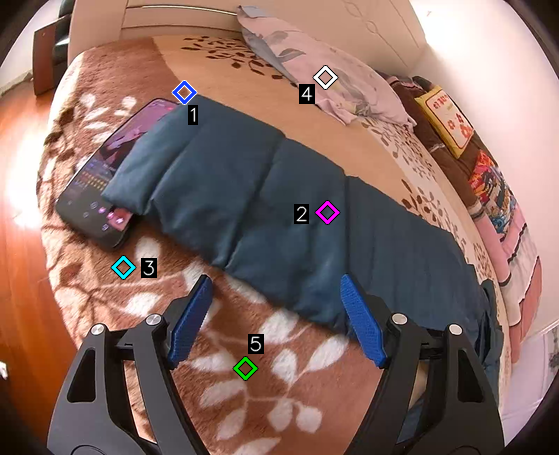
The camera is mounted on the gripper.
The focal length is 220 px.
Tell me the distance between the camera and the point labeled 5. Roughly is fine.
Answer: It's about 4 inches away.
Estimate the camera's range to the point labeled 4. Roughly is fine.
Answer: I'd say 11 inches.
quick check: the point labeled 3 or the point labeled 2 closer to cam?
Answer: The point labeled 3 is in front.
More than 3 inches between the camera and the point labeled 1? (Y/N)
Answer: Y
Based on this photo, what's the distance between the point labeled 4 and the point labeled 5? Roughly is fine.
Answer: Around 15 inches, point to point.
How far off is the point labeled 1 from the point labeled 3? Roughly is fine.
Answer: roughly 7 inches
